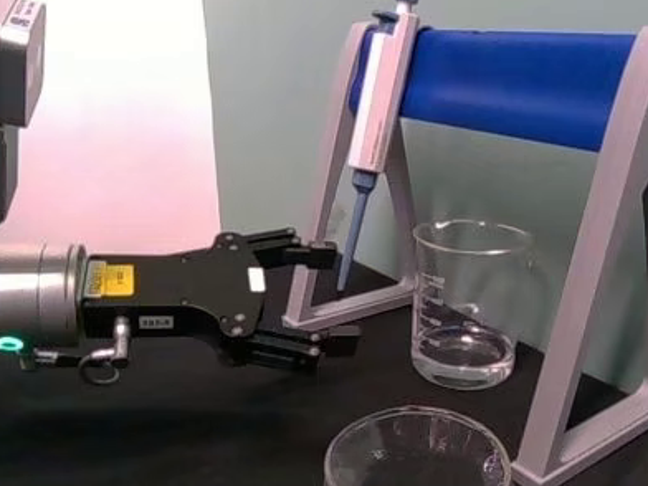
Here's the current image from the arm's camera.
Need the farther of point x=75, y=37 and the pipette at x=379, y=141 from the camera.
Point x=75, y=37
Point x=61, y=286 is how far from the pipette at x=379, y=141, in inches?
10.2 inches
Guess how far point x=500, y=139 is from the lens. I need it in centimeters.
57.6 centimeters
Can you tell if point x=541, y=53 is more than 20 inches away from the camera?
No
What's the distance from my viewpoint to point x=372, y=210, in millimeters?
753 millimeters
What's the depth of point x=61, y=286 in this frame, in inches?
13.5 inches
